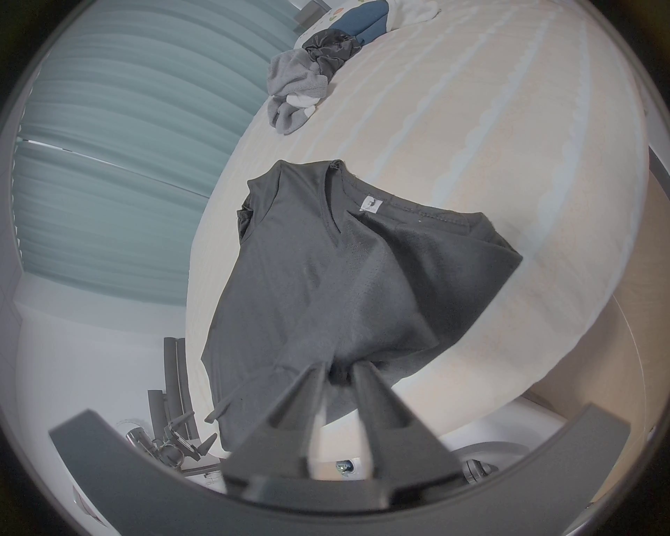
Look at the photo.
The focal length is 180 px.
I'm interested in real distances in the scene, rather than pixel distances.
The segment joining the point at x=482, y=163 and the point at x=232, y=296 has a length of 433 millimeters.
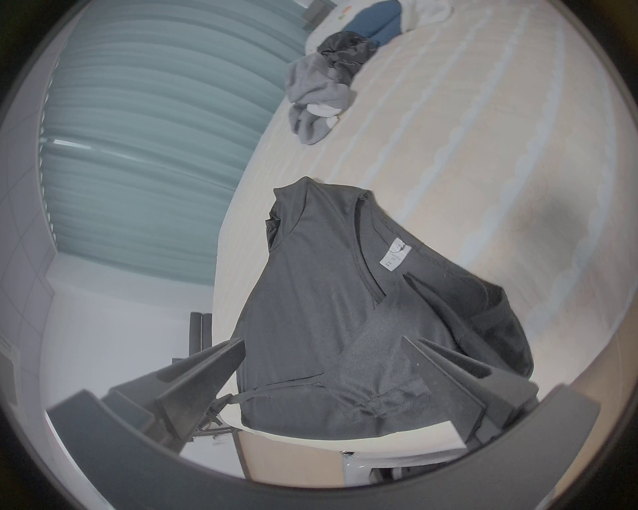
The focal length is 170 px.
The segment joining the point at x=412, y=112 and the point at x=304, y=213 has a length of 235 millimeters.
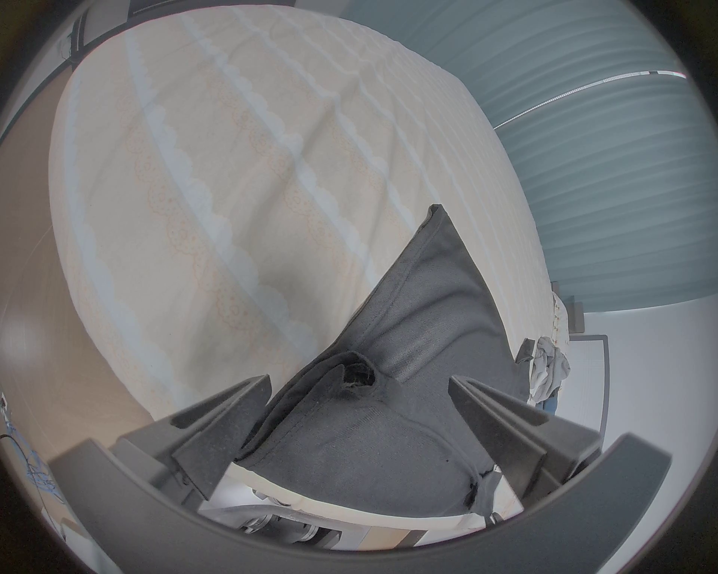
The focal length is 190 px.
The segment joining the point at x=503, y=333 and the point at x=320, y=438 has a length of 345 millimeters.
